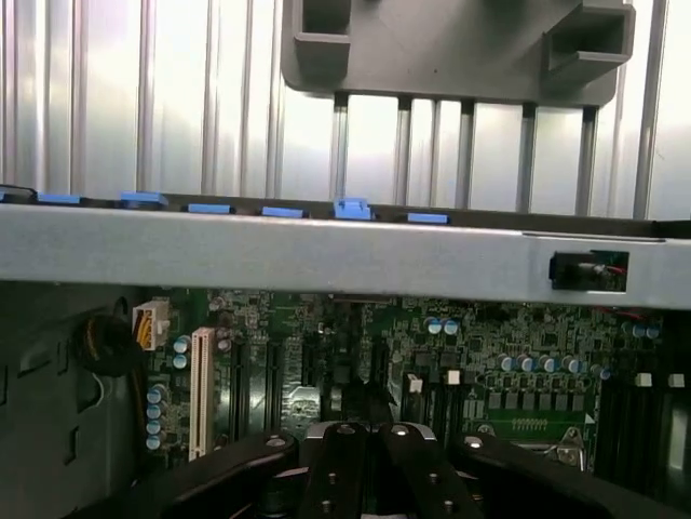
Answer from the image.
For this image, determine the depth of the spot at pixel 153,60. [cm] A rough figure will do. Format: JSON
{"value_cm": 25}
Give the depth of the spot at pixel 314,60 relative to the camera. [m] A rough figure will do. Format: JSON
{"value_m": 0.24}
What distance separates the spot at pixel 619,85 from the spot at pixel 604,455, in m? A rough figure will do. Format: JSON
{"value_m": 0.23}
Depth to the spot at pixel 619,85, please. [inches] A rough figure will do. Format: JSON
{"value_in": 11}
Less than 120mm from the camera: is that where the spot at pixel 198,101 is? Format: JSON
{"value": false}
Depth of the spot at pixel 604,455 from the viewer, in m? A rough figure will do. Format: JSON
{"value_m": 0.26}
